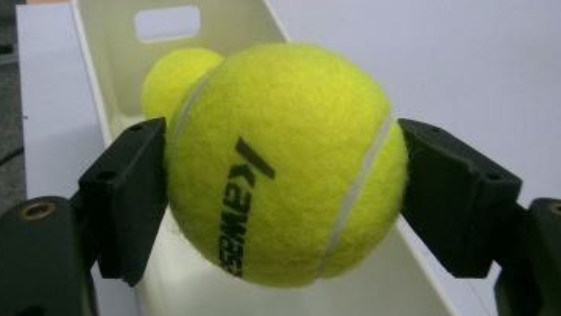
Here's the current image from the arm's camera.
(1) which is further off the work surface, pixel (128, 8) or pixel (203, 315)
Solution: Pixel (128, 8)
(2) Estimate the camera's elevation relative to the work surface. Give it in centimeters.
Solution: 20.6 centimeters
